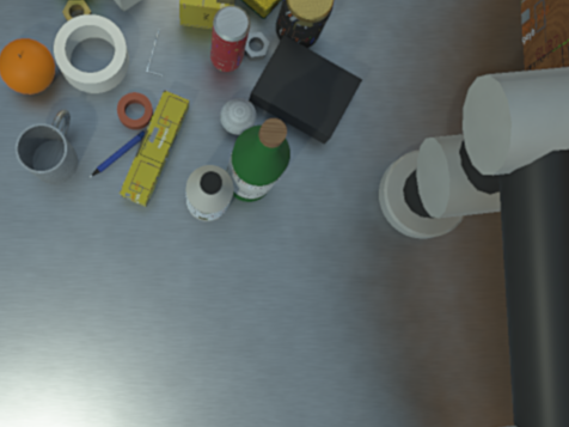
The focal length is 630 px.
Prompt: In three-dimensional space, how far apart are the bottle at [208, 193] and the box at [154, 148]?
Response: Around 6.9 inches, point to point.

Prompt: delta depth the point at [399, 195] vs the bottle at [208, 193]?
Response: Just about 7.0 inches.

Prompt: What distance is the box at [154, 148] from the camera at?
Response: That's 37.8 inches.

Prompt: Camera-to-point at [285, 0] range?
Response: Depth: 37.6 inches.

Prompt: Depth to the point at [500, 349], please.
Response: The depth is 41.0 inches.

